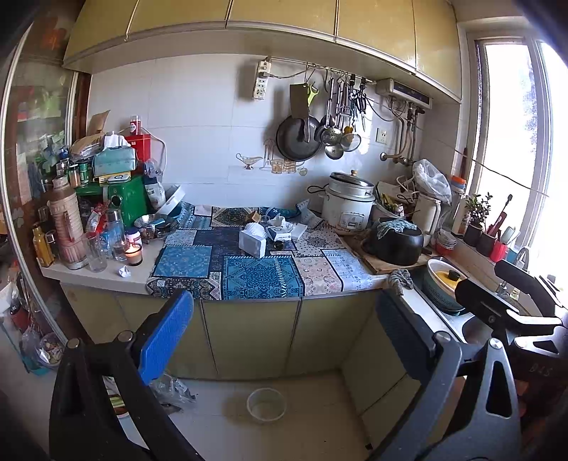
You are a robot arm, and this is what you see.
How far back is the spot at (363,140) relative to the spot at (442,189), as seen by the camera?
(1) 221 millimetres
(2) 742 millimetres
(3) 496 millimetres
(4) 331 millimetres
1
What's the camera's distance to the spot at (149,150)?
(1) 1419 millimetres
(2) 2343 millimetres
(3) 521 millimetres
(4) 859 millimetres
4
Report the depth value at the spot at (331,392).
(1) 5783 millimetres
(2) 3167 millimetres
(3) 1734 millimetres
(4) 950 millimetres
4
please estimate depth for the spot at (398,107)
(1) 961 millimetres
(2) 616 millimetres
(3) 1500 millimetres
1
Any idea how far the spot at (149,150) is from the spot at (398,107)?
(1) 1321 millimetres
(2) 2218 millimetres
1
